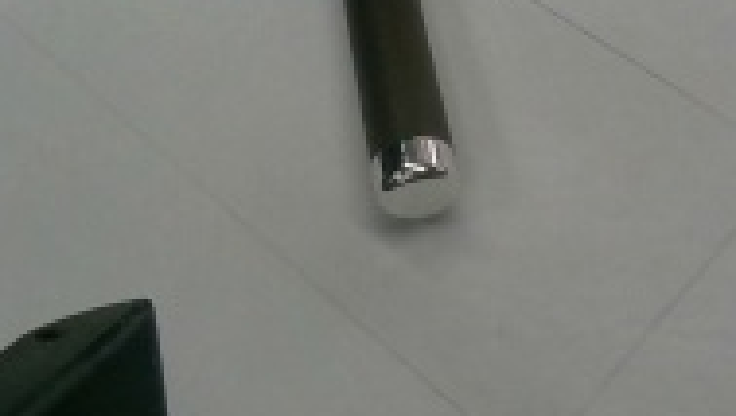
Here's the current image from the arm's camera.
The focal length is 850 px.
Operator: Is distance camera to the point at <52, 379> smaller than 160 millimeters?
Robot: yep
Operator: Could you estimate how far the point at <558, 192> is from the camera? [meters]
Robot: 0.195 meters
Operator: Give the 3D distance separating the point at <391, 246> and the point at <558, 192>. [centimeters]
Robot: 4.1 centimeters
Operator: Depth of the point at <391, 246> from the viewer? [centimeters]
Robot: 20.0 centimeters
